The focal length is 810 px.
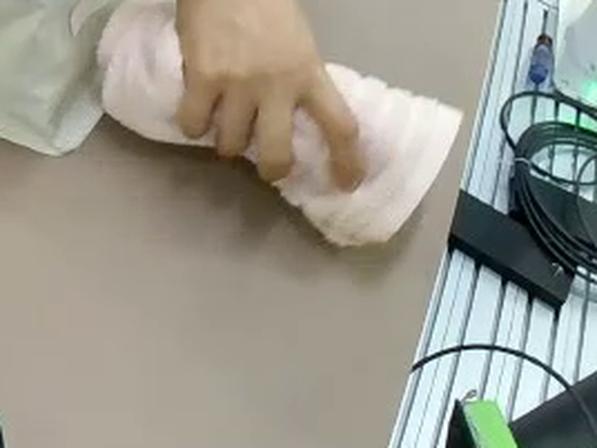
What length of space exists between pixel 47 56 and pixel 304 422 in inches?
10.69

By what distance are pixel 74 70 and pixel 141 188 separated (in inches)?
3.59

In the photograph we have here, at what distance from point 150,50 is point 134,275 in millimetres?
143

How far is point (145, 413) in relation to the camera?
0.445m

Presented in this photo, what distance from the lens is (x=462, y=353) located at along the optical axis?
70.4cm

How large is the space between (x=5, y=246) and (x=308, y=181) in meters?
0.194

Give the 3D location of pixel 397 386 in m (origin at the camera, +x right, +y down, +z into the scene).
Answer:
(0.063, 0.102, 0.498)

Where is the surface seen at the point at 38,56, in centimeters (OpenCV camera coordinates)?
(-15.8, -10.3, 47.0)

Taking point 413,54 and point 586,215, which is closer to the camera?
point 413,54

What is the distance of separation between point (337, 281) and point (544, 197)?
377 mm

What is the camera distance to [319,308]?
0.517 meters

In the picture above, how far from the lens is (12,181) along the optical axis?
0.510 metres

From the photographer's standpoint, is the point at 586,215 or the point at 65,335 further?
the point at 586,215

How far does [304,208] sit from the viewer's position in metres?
0.514

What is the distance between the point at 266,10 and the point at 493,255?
0.401 metres

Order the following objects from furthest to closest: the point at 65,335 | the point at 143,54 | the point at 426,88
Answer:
the point at 426,88, the point at 143,54, the point at 65,335

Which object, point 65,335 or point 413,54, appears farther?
point 413,54

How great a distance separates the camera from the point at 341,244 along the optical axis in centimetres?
55.0

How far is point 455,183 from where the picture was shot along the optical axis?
2.008 ft

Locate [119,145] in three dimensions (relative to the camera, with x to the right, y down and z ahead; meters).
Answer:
(-0.124, -0.054, 0.550)

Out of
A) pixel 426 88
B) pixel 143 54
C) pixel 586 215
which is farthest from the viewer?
pixel 586 215

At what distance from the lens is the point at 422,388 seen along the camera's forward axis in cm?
67.1

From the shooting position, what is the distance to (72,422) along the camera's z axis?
1.409 feet
